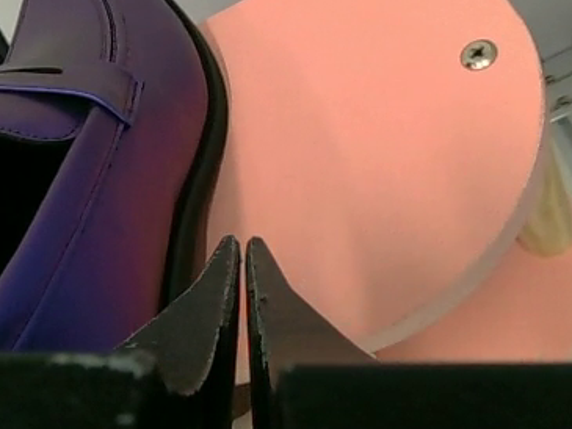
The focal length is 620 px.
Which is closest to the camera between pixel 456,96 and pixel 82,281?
pixel 82,281
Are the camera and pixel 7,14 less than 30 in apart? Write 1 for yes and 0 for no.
1
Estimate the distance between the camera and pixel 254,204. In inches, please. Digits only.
9.7
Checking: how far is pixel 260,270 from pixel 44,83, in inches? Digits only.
5.3
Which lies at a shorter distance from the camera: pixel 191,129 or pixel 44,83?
pixel 44,83
